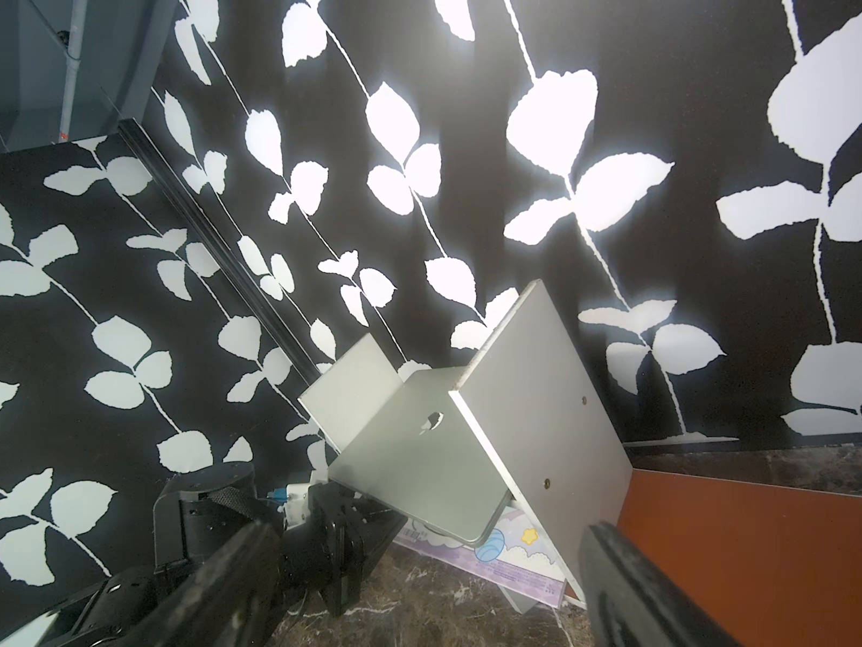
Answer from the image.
Lining up the fingers on the bare orange board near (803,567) means moving them 0.281m to the right and 0.177m down.
The approach-axis offset between the TCP and the bare orange board is 0.108m.
